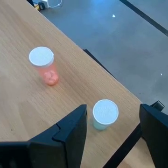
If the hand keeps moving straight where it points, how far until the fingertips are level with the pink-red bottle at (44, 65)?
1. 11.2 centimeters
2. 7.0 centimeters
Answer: 2. 7.0 centimeters
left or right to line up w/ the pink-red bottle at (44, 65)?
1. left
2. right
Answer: 1. left
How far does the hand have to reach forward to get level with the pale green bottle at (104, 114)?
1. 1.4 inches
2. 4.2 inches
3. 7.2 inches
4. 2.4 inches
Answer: 1. 1.4 inches
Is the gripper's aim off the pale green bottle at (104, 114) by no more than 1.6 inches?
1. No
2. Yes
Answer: 2. Yes
